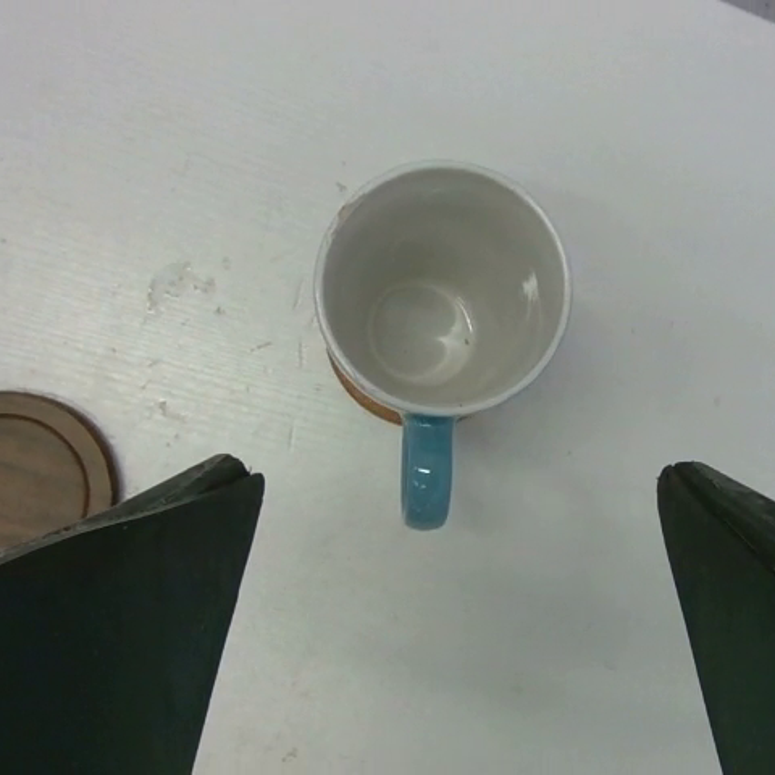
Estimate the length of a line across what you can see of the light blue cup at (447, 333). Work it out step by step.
True size: about 7.9 cm
Edges: (345, 380), (569, 279)
Size in the image = sqrt((569 - 345)^2 + (380 - 279)^2) = 246 px
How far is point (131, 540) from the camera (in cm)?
9.5
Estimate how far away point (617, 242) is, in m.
0.35
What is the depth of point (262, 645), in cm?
30.6
